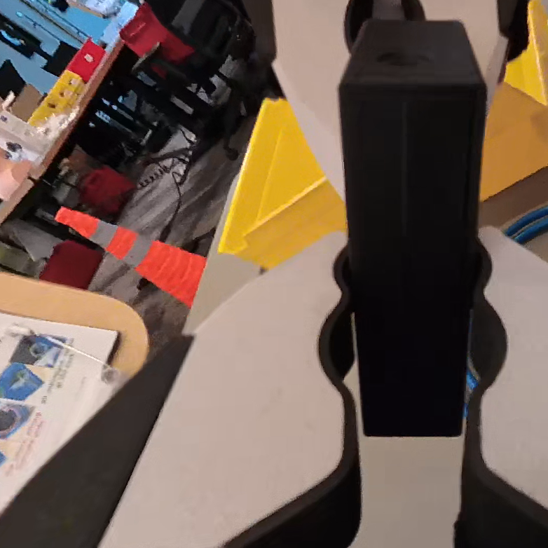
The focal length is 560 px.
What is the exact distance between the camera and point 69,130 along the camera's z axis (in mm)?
2799

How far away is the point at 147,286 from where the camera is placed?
3524 mm

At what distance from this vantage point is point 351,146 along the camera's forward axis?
3.62 inches

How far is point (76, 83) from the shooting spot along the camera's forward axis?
132.16 inches

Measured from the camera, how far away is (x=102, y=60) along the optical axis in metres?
3.168

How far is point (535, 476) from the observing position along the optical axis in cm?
6.4
